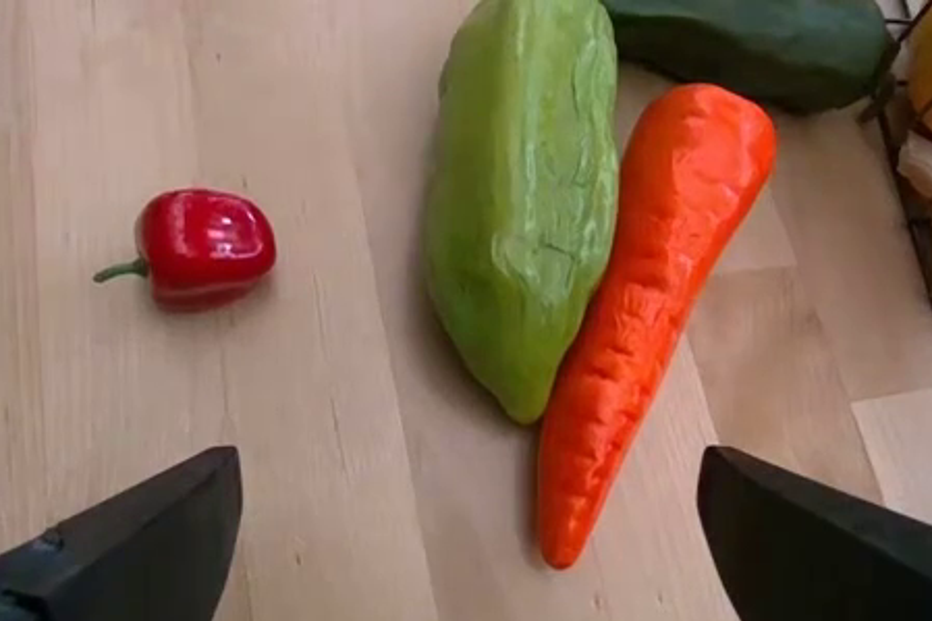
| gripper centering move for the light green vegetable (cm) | right: 1.8 / up: 4.1 |
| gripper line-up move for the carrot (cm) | right: 5.3 / up: 0.9 |
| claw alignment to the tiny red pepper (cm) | left: 6.1 / up: 2.7 |
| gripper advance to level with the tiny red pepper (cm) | 7.6 |
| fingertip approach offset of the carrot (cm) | 7.5 |
